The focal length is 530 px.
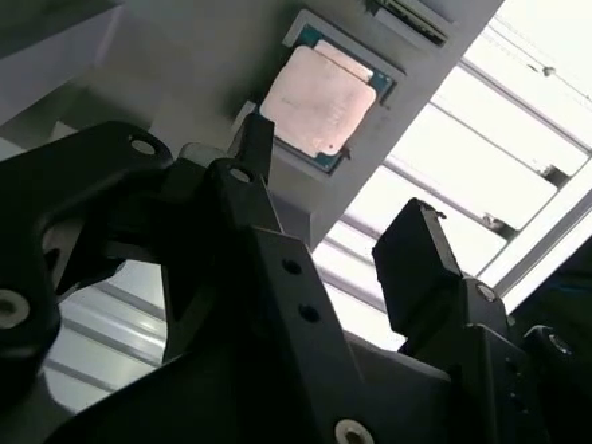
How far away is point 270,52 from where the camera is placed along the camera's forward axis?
0.244 m

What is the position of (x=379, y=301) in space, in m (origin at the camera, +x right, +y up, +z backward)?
(0.051, -0.048, -0.324)

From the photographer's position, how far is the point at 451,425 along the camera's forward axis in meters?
0.083

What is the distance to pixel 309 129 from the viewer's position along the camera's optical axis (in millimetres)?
247

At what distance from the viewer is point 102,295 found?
0.325 m

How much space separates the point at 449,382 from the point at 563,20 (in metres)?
0.216

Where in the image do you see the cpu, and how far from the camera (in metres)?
(321,106), 0.241 metres

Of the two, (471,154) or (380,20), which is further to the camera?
(471,154)

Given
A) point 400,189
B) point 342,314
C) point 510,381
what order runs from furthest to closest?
point 342,314 → point 400,189 → point 510,381

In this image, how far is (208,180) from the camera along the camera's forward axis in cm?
10.9

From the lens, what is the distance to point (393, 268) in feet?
0.476

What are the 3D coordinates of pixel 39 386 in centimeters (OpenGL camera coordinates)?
(-3.2, -2.0, -6.6)

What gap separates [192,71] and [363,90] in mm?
81

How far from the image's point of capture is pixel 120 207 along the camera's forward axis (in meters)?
0.102

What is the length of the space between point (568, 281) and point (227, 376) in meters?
1.362

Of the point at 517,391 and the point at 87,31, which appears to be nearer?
the point at 517,391

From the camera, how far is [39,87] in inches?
7.29
